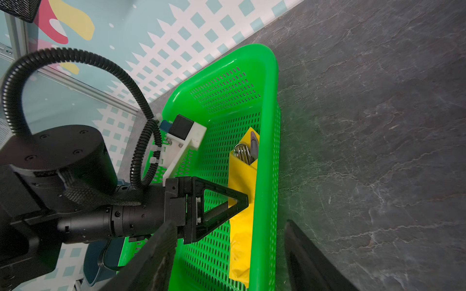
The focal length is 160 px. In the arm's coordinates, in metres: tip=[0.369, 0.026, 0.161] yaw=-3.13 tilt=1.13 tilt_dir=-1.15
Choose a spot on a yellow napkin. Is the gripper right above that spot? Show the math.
Yellow napkin: at (241, 172)
Spot straight below the gripper: (307, 233)
Error right in the picture ≈ -0.066 m
Error up in the picture ≈ 0.078 m
Picture right, in the arm's axes = (cos(yaw), sin(yaw)) = (cos(-3.13), sin(-3.13)) = (-1.000, -0.012)
Picture up, in the arm's axes = (-sin(yaw), cos(yaw)) = (0.012, -1.000)
Move = error right × picture right + error up × picture up = -0.066 × (-1.000, -0.012) + 0.078 × (0.012, -1.000) = (0.067, -0.077) m
New position = tip + move = (0.369, 0.026) + (0.067, -0.077) = (0.436, -0.051) m
Length of the move = √(0.067² + (-0.077)²) = 0.102 m
Lined up (within 0.02 m)? 0.102 ≥ 0.02, so no
